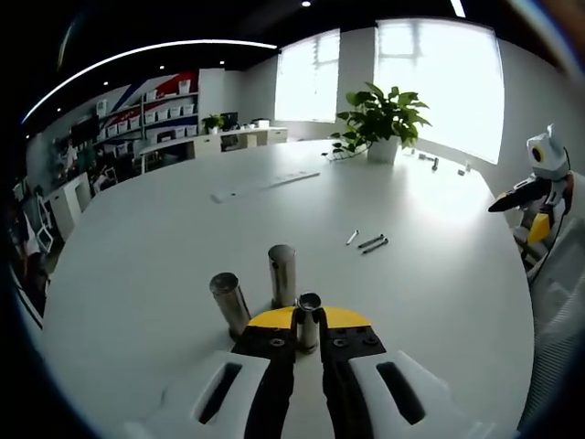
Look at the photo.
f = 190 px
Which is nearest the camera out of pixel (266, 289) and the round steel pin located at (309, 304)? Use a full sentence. Of the round steel pin located at (309, 304) and pixel (266, 289), the one nearer the lens is the round steel pin located at (309, 304).
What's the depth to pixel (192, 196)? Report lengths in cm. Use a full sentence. Pixel (192, 196) has a depth from the camera of 39 cm.
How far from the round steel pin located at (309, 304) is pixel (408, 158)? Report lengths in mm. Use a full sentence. Pixel (408, 158) and the round steel pin located at (309, 304) sit about 1151 mm from each other.
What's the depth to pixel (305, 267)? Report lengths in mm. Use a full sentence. Pixel (305, 267) has a depth from the camera of 215 mm.
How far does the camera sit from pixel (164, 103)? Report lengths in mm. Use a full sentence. The range from the camera to pixel (164, 103) is 3204 mm.
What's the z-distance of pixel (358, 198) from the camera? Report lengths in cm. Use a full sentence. Relative to the camera, pixel (358, 198) sits at a depth of 40 cm.
